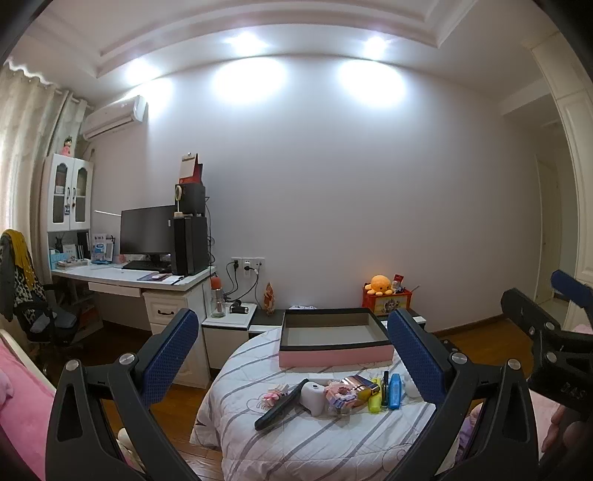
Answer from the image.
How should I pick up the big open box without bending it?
Hold it by two opposite sides with both hands and lift it level so the thin walls don't flex.
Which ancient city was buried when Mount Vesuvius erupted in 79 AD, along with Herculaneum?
Pompeii
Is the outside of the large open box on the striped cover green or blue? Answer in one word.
Pink
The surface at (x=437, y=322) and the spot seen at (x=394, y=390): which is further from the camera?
the surface at (x=437, y=322)
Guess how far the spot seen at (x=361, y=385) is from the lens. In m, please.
0.35 meters
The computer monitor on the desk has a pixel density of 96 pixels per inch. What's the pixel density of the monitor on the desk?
96 pixels per inch
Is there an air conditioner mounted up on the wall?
Yes, a white air conditioner is mounted high on the left side of the wall.
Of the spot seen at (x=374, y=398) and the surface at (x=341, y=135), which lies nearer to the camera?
the spot seen at (x=374, y=398)
